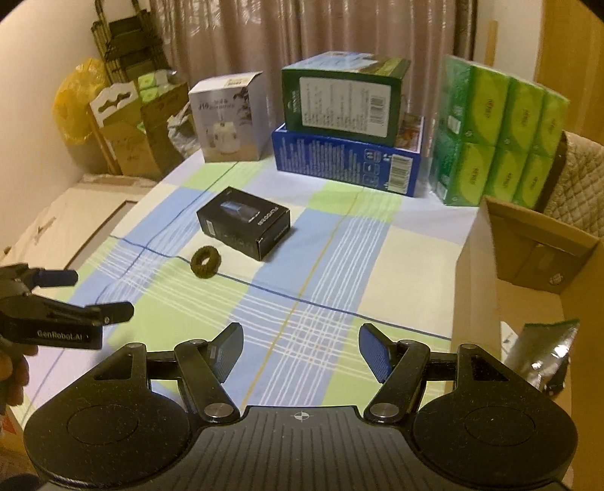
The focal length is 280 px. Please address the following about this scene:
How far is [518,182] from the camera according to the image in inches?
16.19

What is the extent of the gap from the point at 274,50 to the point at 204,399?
5.397 feet

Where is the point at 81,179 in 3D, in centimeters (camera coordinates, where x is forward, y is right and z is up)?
(127.8, -132.3, 50.2)

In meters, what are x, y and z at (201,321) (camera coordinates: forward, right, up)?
(0.343, -0.128, -0.075)

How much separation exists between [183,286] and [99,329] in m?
0.223

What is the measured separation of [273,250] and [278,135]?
0.238 meters

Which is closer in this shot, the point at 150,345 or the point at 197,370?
the point at 197,370

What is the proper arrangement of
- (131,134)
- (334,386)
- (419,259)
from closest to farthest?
(334,386)
(419,259)
(131,134)

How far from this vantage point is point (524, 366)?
17.1cm

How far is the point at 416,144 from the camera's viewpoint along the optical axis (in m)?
0.443

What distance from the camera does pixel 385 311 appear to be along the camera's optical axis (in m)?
0.338

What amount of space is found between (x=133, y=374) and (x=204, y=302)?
309 mm

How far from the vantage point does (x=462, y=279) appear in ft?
1.043

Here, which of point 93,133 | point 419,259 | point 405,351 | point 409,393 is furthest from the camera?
point 93,133

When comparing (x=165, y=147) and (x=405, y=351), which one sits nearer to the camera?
(x=405, y=351)

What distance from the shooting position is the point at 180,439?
0.045 m

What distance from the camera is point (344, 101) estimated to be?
1.320 feet

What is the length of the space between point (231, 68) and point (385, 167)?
1.429 meters

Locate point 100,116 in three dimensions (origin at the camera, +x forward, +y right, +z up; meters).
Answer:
(1.012, -0.999, 0.728)

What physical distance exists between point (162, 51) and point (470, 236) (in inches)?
82.47

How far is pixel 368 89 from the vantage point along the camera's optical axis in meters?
0.372

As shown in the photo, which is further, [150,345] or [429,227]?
[429,227]

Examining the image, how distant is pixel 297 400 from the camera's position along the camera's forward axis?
27.3 centimetres
